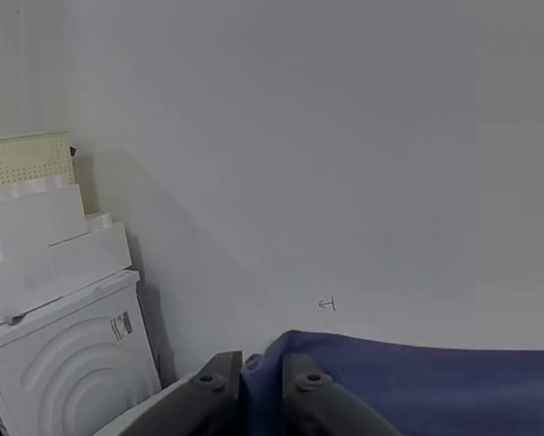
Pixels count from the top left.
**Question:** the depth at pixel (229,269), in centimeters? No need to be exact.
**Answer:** Approximately 113 centimeters.

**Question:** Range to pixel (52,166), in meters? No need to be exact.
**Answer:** Approximately 1.12 meters.

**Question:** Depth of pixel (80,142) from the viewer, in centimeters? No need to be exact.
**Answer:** Approximately 138 centimeters.

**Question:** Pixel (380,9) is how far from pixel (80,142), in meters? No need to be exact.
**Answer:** Approximately 1.21 meters.

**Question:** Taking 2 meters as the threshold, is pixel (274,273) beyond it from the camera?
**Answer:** No.

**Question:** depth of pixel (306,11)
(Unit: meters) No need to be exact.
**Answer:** Approximately 0.83 meters.

